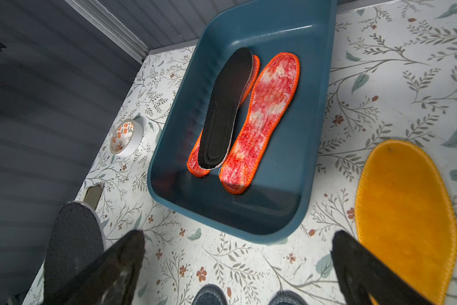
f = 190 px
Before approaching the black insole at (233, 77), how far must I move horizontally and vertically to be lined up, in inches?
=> Depth aside, aligning with the black insole at (233, 77) needs a move of 0.5 inches to the left and 0.3 inches up.
